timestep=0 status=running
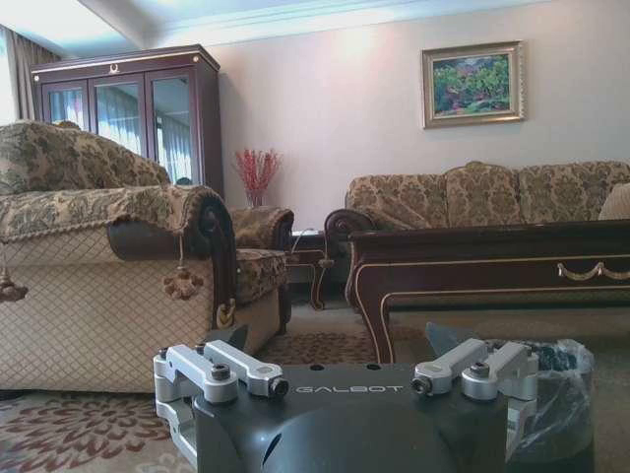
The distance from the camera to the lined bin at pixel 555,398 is 0.62 m.
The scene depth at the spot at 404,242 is 1.19 m.
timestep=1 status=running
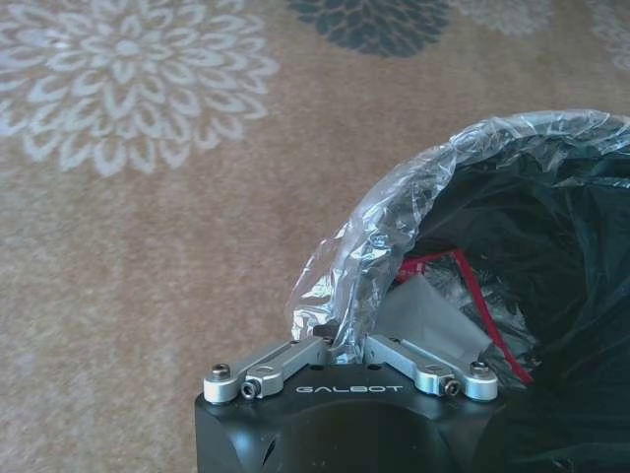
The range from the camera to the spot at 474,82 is 0.74 m.
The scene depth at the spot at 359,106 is 0.65 m.
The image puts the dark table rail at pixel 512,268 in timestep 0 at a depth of 1.16 m.
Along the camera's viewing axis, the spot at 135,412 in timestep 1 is 0.41 m out.
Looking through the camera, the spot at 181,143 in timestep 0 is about 3.18 m away.
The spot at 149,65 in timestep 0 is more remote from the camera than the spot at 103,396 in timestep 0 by 1.85 m.
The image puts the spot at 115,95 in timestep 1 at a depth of 0.55 m.
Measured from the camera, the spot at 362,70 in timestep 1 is 0.68 m away.
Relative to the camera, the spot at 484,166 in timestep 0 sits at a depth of 2.97 m.
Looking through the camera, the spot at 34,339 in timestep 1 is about 0.42 m away.
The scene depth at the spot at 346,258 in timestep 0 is 2.75 m.
